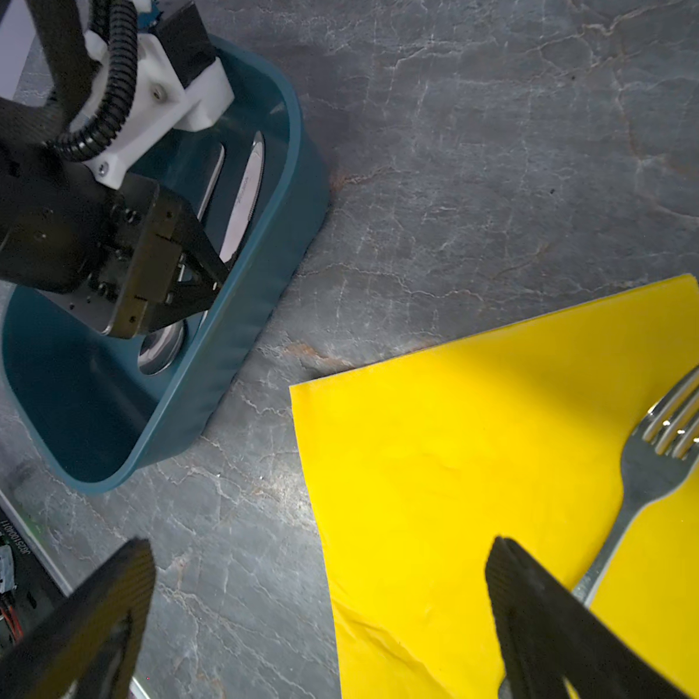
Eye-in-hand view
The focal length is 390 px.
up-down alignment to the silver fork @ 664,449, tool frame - down: 2.7 cm
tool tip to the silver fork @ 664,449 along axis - 6.4 cm
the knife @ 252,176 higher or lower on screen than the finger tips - higher
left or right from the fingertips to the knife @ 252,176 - left
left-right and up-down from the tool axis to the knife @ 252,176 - left: 4.2 cm, up: 5.7 cm
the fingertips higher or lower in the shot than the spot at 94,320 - lower
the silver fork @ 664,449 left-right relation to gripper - right
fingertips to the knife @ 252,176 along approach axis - 22.9 cm
